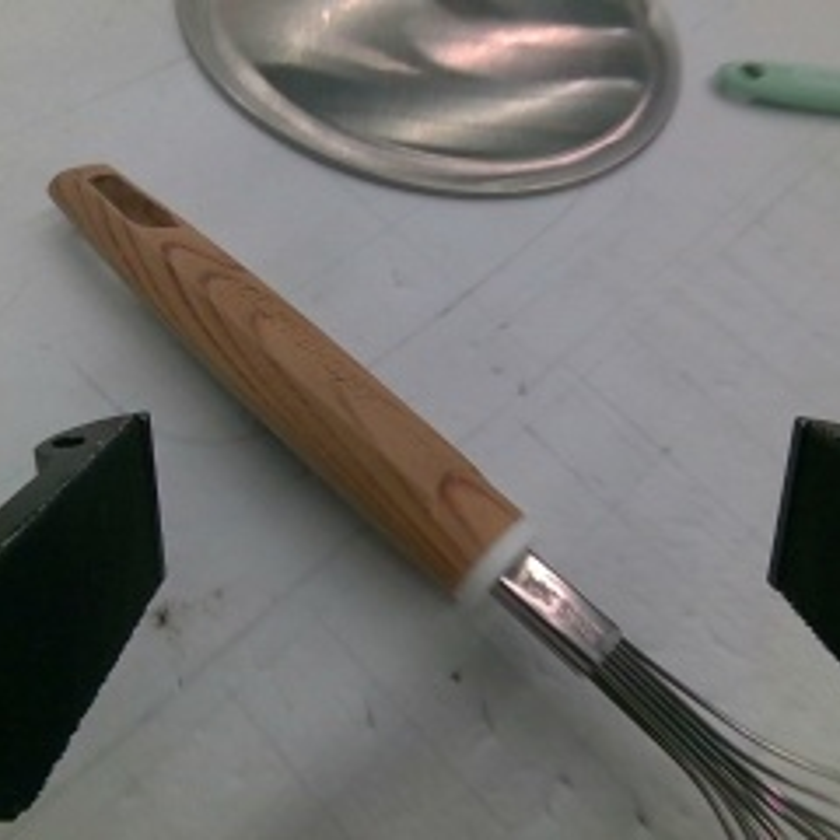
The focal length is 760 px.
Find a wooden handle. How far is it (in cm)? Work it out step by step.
Position in the image: (316, 397)
Edges: (250, 405), (318, 331)
Span in pixels = sqrt((318 - 250)^2 + (405 - 331)^2) = 100 px
Actual span ≈ 1.9 cm
Distance = focal length * actual span / span in pixels = 760 * 1.9 / 100 = 14.4 cm
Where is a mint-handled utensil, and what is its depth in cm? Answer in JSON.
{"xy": [785, 85], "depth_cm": 22.6}
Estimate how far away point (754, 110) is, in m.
0.23
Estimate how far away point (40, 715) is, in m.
0.07
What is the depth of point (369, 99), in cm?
19.9
